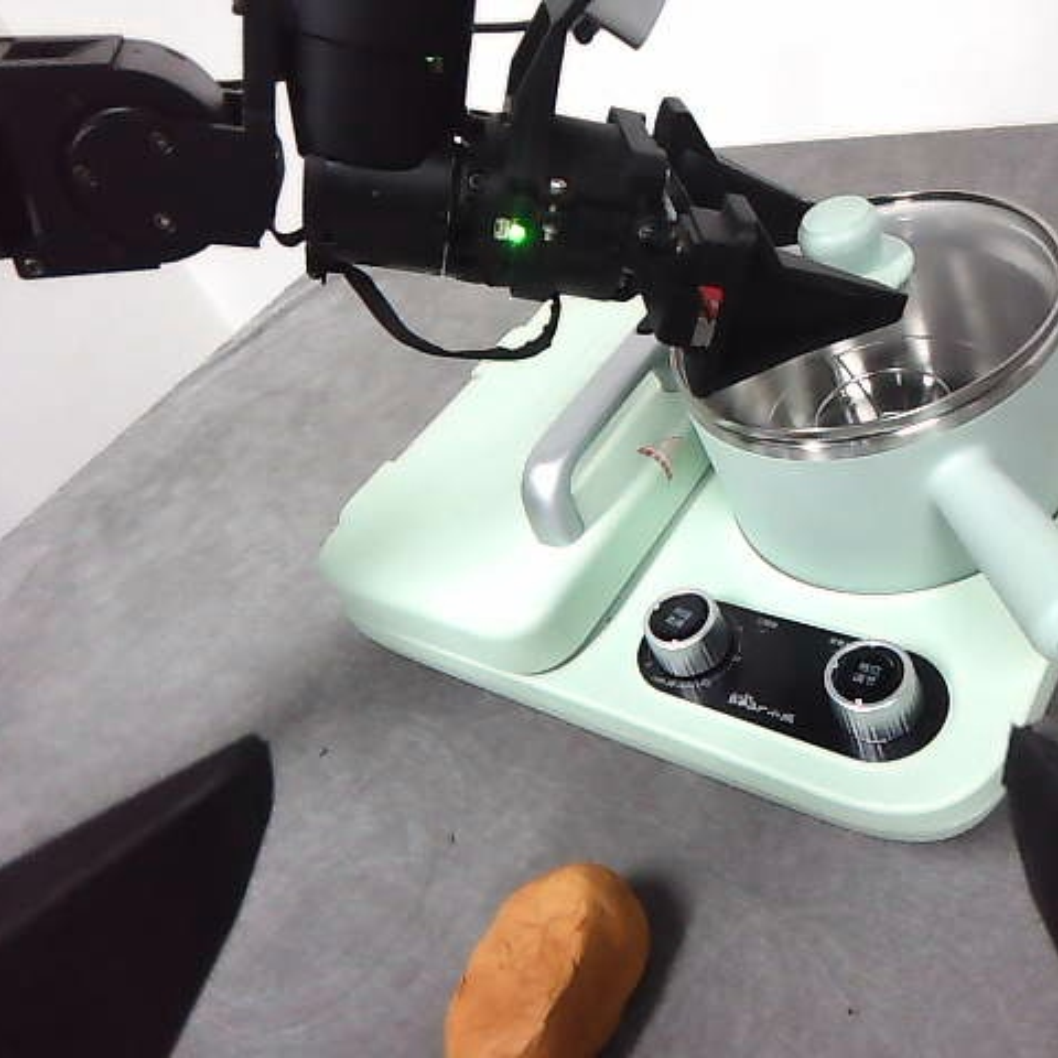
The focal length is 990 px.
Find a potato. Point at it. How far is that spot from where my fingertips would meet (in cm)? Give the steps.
Where the fingertips would meet: pixel (645, 764), depth ~ 12.3 cm
Potato: pixel (549, 964), depth ~ 36.2 cm
Forward = object depth - fingertip depth = 36.2 - 12.3 = 23.9 cm
Right of the fingertips ~ -3.3 cm
Down from the fingertips ~ 12.9 cm
Distance = sqrt(forward**2 + right**2 + down**2) = sqrt(23.9**2 + (-3.3)**2 + 12.9**2) = 27.4 cm
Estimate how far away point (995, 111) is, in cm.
74.9
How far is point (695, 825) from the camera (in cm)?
43.3
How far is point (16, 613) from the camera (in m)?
0.751
